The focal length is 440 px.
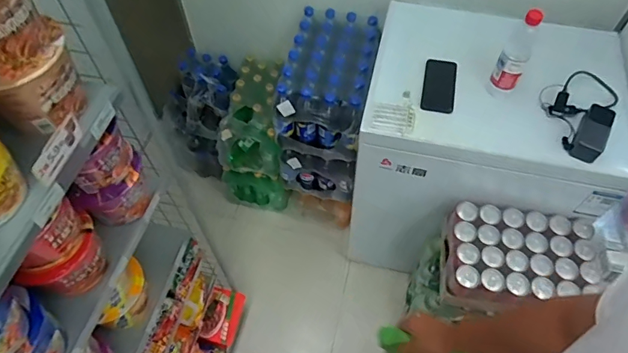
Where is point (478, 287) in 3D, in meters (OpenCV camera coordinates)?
(0.382, 0.256, 1.008)

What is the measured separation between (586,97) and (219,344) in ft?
4.101

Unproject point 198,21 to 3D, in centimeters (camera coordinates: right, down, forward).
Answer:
(-42.2, -56.5, 161.5)

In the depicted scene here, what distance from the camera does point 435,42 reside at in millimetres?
1152

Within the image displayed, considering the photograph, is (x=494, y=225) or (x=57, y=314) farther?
(x=494, y=225)

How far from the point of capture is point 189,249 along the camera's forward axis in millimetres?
1142

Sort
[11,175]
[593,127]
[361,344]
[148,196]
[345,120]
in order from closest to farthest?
1. [11,175]
2. [148,196]
3. [593,127]
4. [345,120]
5. [361,344]

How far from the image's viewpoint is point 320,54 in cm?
131.6

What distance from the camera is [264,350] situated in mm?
1482

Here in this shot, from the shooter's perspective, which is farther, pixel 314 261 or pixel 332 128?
pixel 314 261

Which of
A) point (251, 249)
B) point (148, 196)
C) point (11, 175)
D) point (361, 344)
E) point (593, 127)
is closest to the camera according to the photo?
point (11, 175)

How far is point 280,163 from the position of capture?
149.6 centimetres

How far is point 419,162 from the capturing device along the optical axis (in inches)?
42.64

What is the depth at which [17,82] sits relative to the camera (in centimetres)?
51.7

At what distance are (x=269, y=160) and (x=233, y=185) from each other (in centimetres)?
26.8

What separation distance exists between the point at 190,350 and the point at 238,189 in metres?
0.673

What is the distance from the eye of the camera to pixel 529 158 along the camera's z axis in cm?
97.6

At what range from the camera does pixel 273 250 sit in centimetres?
171.0

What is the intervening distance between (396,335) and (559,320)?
35.2 centimetres

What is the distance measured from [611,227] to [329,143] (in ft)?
2.558

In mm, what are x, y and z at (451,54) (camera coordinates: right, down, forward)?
(358, -317, 1133)

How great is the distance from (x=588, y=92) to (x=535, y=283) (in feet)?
1.595
